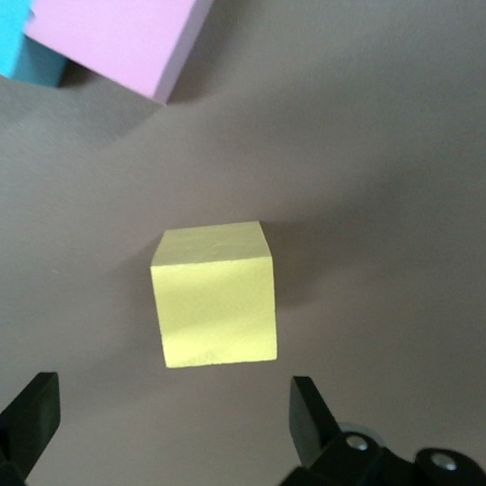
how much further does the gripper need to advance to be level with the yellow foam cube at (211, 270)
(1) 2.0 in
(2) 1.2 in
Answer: 2
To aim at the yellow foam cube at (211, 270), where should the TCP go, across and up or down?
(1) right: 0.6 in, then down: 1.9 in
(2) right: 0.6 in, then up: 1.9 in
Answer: 2
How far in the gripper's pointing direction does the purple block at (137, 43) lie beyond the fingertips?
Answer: 0.5 in
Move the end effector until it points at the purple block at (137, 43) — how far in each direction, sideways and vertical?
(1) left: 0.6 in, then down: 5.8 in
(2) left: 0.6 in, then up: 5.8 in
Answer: 2
